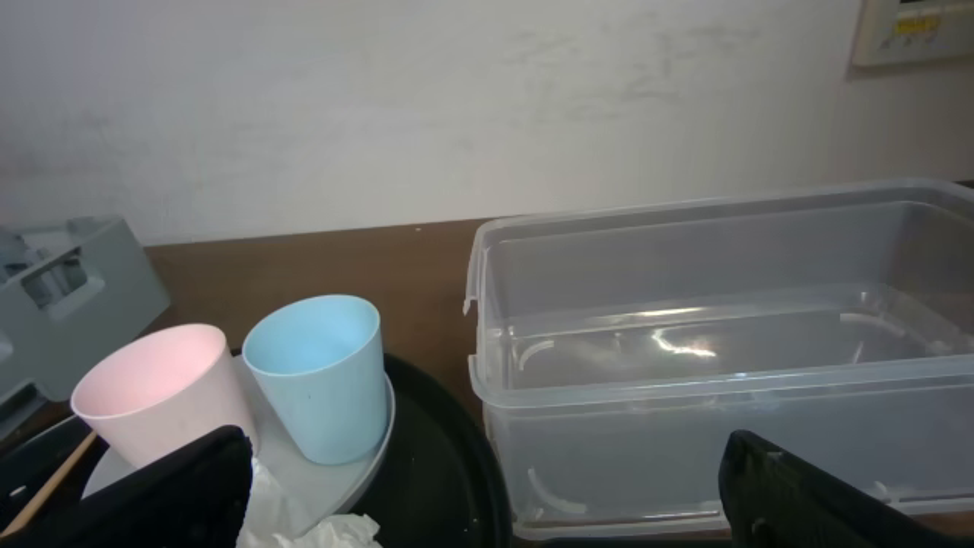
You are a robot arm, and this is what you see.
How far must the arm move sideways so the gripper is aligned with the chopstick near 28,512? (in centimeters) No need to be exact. 28 cm to the left
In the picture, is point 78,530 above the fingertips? no
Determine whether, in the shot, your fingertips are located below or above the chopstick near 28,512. above
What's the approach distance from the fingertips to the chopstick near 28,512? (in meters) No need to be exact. 0.14 m
